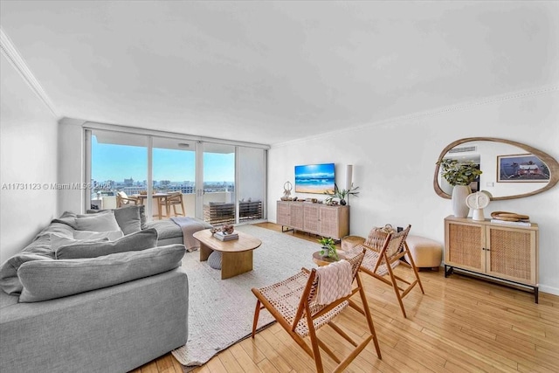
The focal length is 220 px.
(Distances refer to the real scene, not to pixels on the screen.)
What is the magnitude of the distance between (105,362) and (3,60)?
8.54 feet

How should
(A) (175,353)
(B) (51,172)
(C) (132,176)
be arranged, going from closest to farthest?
(A) (175,353) → (B) (51,172) → (C) (132,176)

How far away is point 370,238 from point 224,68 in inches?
114

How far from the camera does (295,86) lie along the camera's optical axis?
255 cm

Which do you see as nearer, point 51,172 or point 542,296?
point 542,296

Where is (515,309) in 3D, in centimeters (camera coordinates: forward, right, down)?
(224, 245, 128)

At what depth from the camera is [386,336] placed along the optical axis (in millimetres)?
1861

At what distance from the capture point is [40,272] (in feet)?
4.08

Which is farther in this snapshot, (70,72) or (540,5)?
(70,72)

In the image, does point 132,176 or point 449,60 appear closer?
point 449,60

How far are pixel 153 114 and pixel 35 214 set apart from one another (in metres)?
2.04

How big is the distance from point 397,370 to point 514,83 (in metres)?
3.22

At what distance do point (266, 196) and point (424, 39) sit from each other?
5.61 metres

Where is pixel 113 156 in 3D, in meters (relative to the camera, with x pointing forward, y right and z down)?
(4.58, -3.50, -0.63)

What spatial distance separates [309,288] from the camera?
49.3 inches

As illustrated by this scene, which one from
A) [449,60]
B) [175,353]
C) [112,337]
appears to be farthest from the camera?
[449,60]

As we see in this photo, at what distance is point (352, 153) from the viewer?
4.55 m

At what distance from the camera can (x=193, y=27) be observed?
1.57 meters

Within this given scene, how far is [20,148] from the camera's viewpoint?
2244 millimetres

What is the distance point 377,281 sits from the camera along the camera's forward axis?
9.31 feet

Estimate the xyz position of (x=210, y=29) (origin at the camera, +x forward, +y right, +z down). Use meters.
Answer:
(1.59, -0.51, -1.16)

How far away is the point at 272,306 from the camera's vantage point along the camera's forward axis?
156 centimetres

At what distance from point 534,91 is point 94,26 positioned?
4.51m
